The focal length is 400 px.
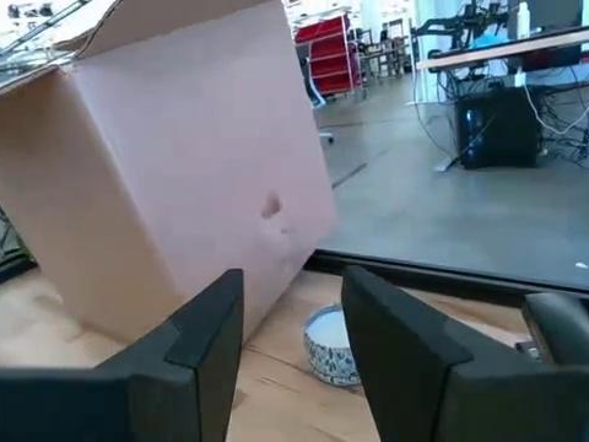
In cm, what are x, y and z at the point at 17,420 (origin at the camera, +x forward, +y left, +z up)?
(3.3, 2.4, -1.8)

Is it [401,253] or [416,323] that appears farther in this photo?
[401,253]

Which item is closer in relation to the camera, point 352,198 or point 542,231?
point 542,231

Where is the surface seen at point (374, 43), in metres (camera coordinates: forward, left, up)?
(4.793, -0.939, 2.096)

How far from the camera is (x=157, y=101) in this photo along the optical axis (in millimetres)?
270

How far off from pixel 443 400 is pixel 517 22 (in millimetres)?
3149

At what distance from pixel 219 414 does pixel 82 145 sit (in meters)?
0.231

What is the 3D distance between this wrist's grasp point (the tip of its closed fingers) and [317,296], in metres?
0.337

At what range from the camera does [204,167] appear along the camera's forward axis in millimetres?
313

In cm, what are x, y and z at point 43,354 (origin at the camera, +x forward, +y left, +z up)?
(41.8, 28.0, -14.9)

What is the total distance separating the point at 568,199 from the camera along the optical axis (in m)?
2.309

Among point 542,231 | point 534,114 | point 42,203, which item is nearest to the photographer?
point 42,203

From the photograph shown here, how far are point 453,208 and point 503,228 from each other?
0.386 metres

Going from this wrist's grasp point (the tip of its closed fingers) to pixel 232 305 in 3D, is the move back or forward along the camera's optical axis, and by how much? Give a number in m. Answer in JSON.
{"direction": "back", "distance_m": 0.030}

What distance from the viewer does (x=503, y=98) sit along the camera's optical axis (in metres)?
2.705

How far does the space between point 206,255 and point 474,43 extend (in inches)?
118.67

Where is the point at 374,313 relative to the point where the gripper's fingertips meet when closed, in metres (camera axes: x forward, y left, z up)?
(-0.023, -0.016, -0.001)

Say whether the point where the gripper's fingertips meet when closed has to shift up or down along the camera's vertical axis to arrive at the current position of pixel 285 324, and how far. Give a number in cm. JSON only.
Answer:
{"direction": "down", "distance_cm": 8.6}

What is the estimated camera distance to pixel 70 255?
0.363 metres

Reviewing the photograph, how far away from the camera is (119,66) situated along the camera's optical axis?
9.59 inches

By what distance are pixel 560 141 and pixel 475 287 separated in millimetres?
2917

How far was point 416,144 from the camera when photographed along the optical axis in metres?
3.874

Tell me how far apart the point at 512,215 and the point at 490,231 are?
24.5 centimetres

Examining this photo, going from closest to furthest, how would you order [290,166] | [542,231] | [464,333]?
[464,333] < [290,166] < [542,231]

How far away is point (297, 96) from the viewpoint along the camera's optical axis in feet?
1.407

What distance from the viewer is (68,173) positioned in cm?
27.6

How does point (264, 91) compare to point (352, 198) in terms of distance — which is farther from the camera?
point (352, 198)
